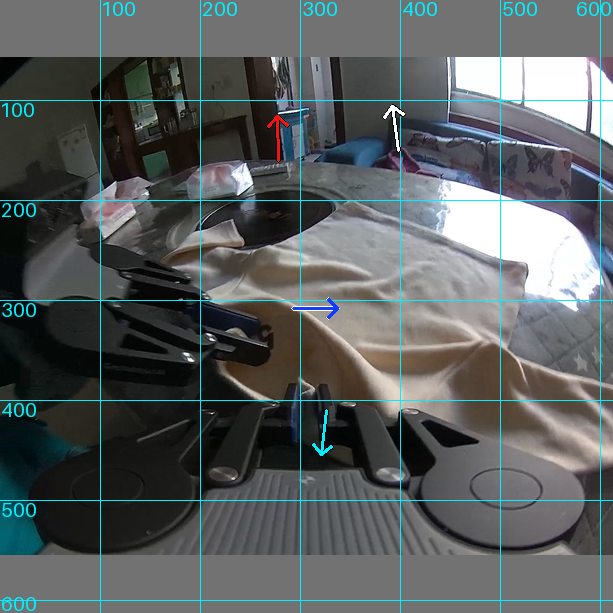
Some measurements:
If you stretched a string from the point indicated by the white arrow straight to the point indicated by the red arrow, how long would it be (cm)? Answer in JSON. {"answer_cm": 108.4}
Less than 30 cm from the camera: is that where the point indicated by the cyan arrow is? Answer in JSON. {"answer": true}
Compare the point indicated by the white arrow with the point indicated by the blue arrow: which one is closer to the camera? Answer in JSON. {"answer": "point indicated by the blue arrow"}
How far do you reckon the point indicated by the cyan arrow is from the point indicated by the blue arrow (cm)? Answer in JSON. {"answer_cm": 14.1}
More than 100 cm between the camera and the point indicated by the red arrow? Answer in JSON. {"answer": true}
